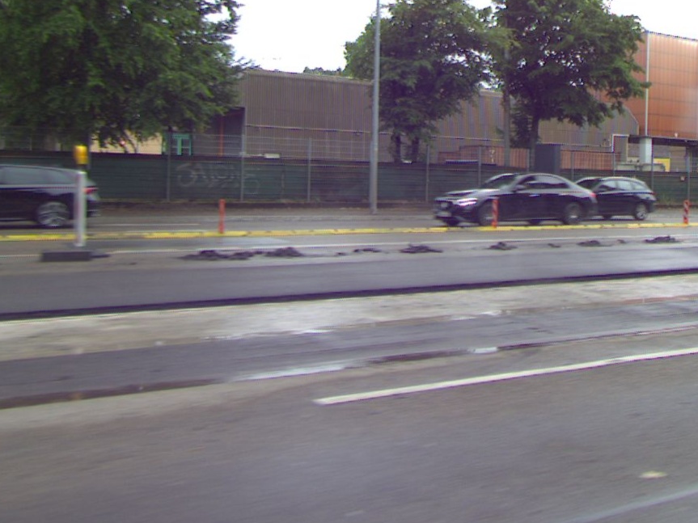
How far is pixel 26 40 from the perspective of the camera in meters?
22.4

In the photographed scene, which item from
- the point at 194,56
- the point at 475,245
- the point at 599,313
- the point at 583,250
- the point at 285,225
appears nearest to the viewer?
the point at 599,313

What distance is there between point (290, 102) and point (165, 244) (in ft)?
123

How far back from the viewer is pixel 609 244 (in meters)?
14.0

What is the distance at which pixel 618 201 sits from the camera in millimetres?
27212

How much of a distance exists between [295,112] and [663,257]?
128 ft

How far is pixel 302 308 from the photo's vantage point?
27.1 ft

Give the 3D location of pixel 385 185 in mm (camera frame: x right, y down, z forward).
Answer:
(1406, -2790, 30193)

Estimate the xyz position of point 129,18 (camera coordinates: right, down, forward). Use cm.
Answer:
(-635, -678, 2302)

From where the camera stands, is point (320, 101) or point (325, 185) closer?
point (325, 185)

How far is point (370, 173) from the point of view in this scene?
26033 millimetres

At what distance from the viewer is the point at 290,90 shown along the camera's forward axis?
49470 mm

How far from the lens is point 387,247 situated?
12.5m

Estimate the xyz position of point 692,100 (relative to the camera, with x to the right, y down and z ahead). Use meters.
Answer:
(29.59, -13.19, 65.93)

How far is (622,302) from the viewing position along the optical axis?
8.83 m

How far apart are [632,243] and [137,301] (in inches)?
364

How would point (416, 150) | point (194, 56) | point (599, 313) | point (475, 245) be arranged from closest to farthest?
point (599, 313), point (475, 245), point (194, 56), point (416, 150)

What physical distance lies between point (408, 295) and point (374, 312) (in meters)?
1.18

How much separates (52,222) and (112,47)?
6.89 meters

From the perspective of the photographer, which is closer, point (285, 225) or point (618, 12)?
point (285, 225)

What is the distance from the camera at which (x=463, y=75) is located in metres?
30.5

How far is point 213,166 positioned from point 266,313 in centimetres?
1934

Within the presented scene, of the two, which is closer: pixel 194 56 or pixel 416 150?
pixel 194 56
